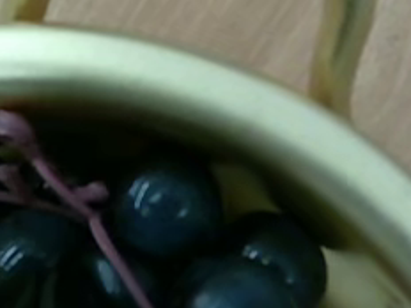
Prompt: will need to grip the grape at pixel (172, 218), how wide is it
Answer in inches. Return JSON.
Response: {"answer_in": 0.7}

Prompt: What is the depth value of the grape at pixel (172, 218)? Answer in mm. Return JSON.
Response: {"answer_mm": 108}

